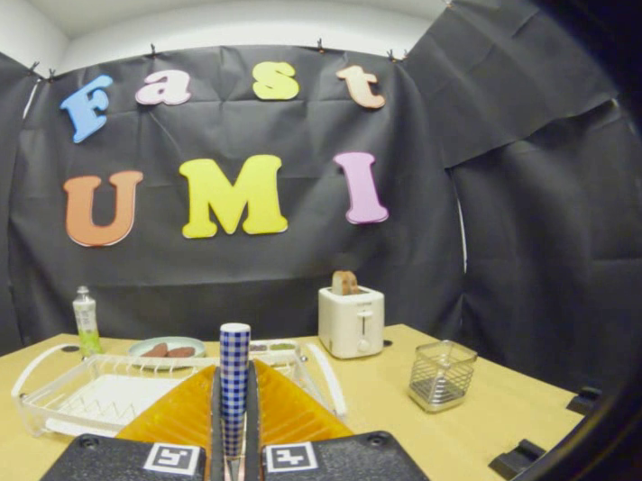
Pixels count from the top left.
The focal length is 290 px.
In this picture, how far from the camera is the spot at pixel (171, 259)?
That's 81.1 centimeters.

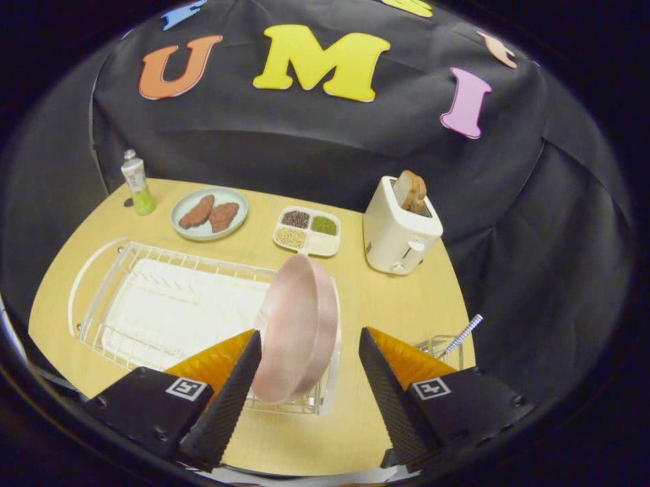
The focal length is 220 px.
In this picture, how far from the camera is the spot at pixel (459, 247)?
That's 85.5 centimeters.

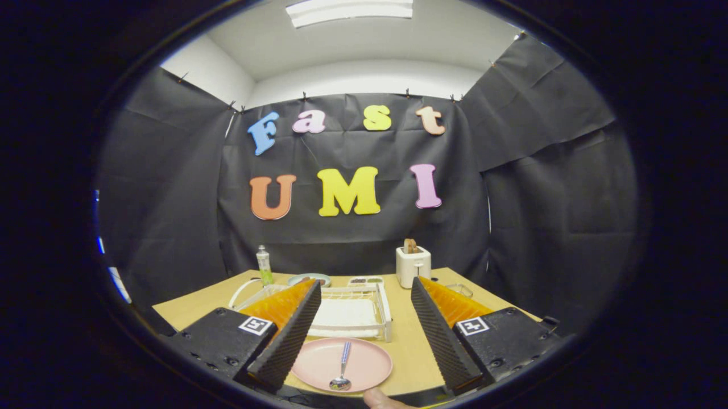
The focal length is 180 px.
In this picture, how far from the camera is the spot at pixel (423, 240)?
That's 99.8 centimeters.

